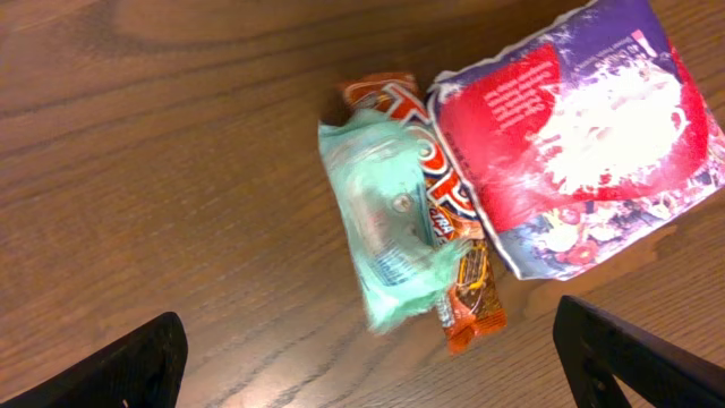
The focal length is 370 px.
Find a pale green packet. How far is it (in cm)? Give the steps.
Location: (368, 149)
Edge pixels: (369, 110), (425, 310)
Size in the image = √((425 - 369)² + (310 - 110)²) = 208 px
Real size ≈ 10.9 cm
Depth = focal length × real size / size in the image = 370 × 10.9 / 208 = 19.4 cm
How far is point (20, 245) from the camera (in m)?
0.22
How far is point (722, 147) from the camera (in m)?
0.20
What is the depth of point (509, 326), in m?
0.24
